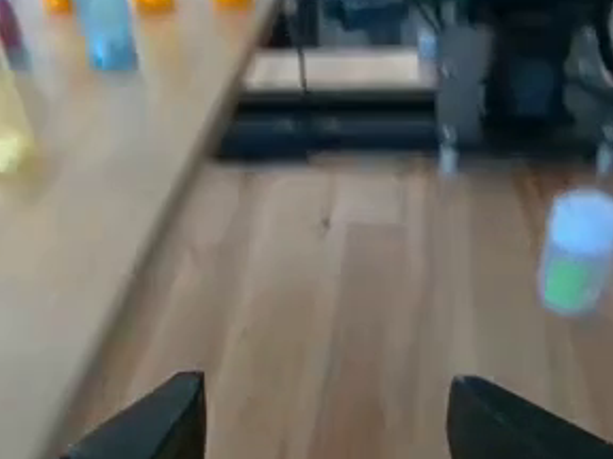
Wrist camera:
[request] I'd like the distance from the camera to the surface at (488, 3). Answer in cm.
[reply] Approx. 46.5 cm.
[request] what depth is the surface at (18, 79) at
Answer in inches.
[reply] Approx. 12.5 in.
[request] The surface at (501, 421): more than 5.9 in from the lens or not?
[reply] No.
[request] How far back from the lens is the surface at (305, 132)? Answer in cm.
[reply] Approx. 52.2 cm.
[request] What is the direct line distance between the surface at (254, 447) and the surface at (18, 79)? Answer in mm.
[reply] Approx. 203 mm.
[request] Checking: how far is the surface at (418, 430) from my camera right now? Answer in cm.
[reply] Approx. 31.8 cm.
